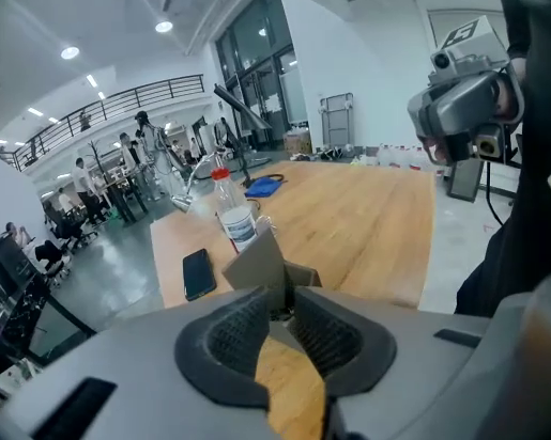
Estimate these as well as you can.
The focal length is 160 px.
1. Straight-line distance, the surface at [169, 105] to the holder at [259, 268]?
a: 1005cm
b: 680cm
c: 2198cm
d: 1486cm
b: 680cm
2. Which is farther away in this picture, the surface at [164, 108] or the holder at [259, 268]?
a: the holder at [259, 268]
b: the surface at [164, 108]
b: the surface at [164, 108]
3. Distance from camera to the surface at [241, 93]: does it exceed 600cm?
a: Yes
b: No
b: No
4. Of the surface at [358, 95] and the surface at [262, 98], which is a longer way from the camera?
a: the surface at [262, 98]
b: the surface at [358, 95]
a: the surface at [262, 98]
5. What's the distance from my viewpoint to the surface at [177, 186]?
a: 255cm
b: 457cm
a: 255cm
